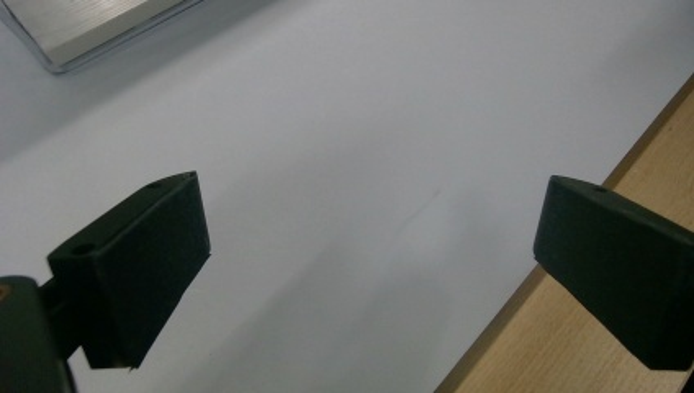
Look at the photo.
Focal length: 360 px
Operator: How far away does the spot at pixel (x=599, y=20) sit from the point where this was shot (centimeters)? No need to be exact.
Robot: Approx. 20 centimetres.
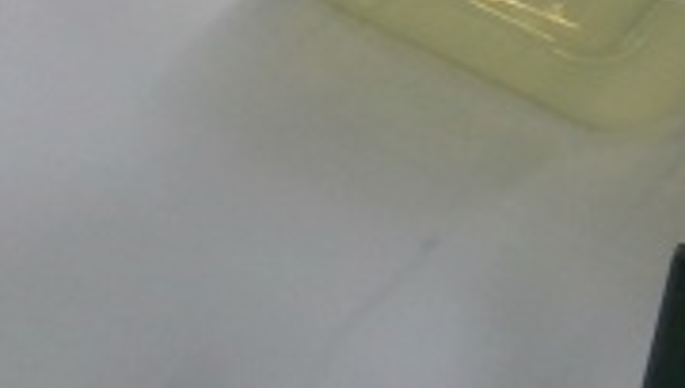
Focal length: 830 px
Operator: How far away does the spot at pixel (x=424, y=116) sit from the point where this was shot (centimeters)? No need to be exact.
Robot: Approx. 17 centimetres.
